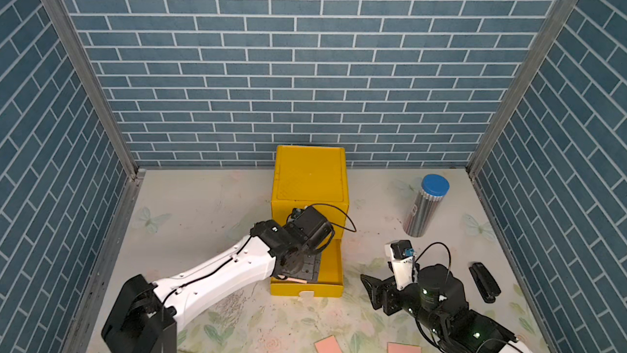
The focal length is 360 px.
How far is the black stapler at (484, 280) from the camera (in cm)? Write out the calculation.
True size ≈ 10.9 cm
Opposite edges: (475, 261), (494, 300)
Apparent size = √((494 − 475)² + (300 − 261)²) = 43 px
Distance from the camera = focal length × true size ÷ apparent size = 360 × 10.9 ÷ 43 = 91.3 cm
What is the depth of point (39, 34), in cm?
81.8
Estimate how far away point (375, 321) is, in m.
0.903
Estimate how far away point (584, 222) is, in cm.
80.6
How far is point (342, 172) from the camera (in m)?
0.922
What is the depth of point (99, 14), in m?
0.877
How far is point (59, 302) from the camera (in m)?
0.879
